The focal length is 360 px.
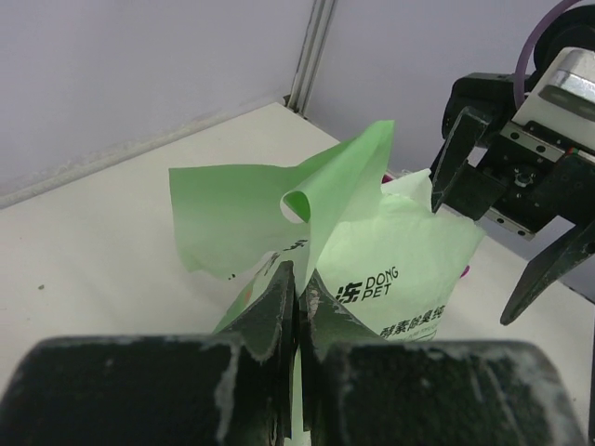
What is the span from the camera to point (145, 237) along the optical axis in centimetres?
45.7

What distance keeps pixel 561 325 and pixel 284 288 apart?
0.599 m

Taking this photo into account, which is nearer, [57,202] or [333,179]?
[333,179]

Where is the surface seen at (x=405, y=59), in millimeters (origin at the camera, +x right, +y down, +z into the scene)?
(188, -297, 660)

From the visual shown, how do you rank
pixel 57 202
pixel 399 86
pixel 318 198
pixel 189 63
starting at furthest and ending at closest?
pixel 399 86
pixel 189 63
pixel 57 202
pixel 318 198

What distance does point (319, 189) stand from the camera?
0.132m

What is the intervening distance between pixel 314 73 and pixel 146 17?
15.89 inches

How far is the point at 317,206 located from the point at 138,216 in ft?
1.344

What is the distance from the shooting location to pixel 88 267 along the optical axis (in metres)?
0.408

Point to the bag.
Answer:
(279, 209)

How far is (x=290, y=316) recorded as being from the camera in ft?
0.304

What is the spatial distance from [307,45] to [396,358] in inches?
31.44

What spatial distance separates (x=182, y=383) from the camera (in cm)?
3.1

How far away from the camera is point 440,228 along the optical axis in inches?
8.67

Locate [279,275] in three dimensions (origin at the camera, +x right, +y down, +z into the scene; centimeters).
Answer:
(-0.8, 1.8, 12.6)

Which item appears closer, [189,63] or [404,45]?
[189,63]

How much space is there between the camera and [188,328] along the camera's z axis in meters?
0.390

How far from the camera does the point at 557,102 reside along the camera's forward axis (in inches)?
9.12
